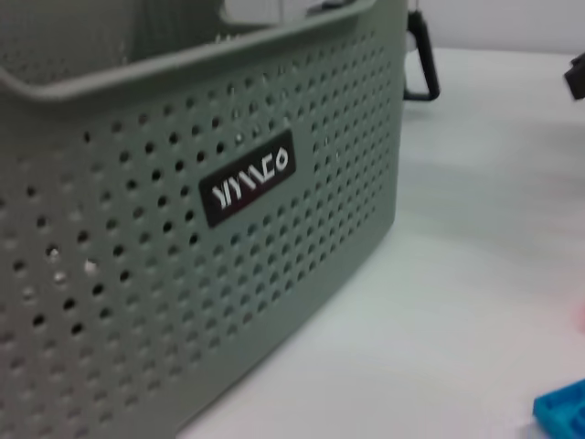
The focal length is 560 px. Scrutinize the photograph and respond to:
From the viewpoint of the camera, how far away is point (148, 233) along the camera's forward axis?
19.6cm

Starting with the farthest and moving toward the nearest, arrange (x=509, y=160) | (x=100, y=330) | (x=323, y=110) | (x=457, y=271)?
(x=509, y=160), (x=457, y=271), (x=323, y=110), (x=100, y=330)

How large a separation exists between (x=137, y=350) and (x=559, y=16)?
0.830 m

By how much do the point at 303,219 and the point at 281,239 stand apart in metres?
0.018

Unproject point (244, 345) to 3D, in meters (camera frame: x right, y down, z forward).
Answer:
(-0.019, 0.056, 0.256)

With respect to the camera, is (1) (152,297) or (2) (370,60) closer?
(1) (152,297)

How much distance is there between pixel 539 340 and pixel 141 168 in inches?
8.50

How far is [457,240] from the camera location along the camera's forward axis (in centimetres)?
37.6

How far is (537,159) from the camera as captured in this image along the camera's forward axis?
485mm

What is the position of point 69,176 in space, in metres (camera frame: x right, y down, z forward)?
(-0.065, -0.014, 0.168)

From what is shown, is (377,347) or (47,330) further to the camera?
(377,347)

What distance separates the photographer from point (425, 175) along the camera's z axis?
0.475 meters

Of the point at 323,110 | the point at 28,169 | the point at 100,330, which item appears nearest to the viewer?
the point at 28,169

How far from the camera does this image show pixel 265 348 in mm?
273

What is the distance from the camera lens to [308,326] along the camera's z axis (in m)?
0.305

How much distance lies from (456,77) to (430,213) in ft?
1.318

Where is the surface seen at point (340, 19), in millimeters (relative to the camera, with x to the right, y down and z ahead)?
(23, -89, 243)

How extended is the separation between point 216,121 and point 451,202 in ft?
0.876

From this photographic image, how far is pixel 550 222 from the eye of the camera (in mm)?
388

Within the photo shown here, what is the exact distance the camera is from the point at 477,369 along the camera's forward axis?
10.61 inches

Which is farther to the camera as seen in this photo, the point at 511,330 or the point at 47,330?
the point at 511,330

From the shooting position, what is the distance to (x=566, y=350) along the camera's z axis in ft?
0.905

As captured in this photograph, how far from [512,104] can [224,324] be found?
19.91 inches
